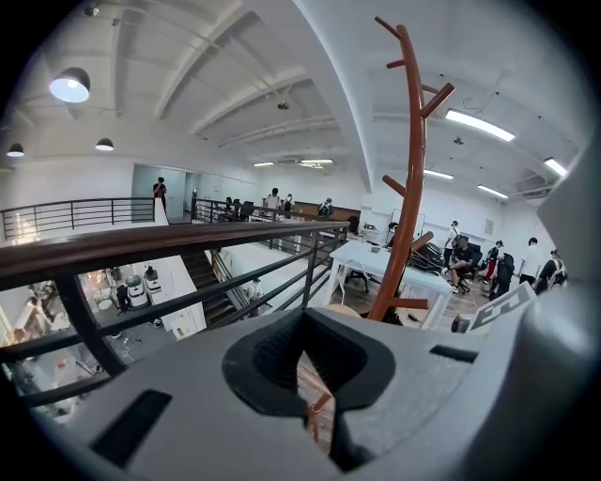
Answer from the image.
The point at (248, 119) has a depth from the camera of 125.5 in.
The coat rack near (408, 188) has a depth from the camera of 8.7 in.
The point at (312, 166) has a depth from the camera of 206.1 in.
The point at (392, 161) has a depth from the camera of 161.3 in.
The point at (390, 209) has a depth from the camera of 187.9 in.
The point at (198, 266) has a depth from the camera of 143.3 in.
